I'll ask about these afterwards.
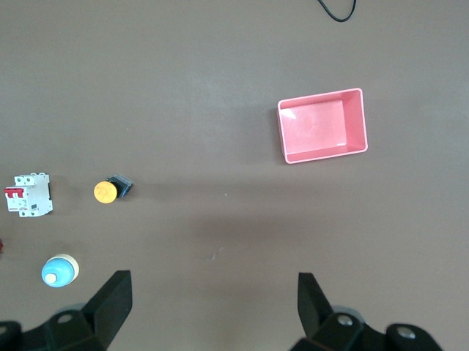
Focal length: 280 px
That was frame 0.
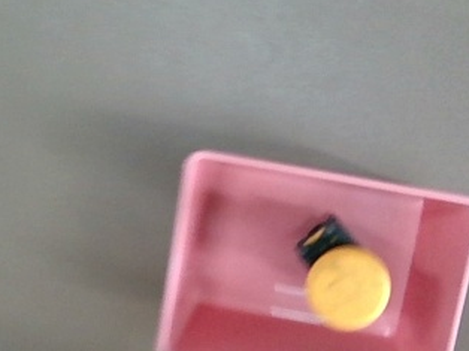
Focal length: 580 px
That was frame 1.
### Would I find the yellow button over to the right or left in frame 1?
Right.

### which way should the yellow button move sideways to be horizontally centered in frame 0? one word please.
Right.

